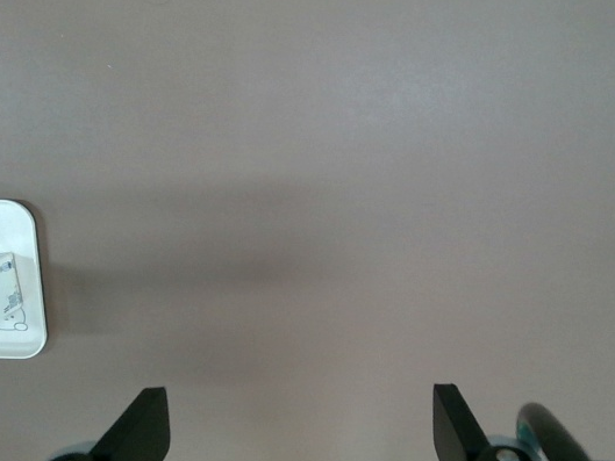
[INFO] measured depth of the surface at (337, 76): 546 millimeters.
[INFO] farthest of the surface at (131, 380) and the surface at (570, 101): The surface at (131, 380).
[INFO] the surface at (440, 279) z distance from camera: 593 millimeters.
[INFO] the surface at (115, 151) depth: 578 millimeters.
[INFO] distance camera to the surface at (292, 438): 654 millimeters.
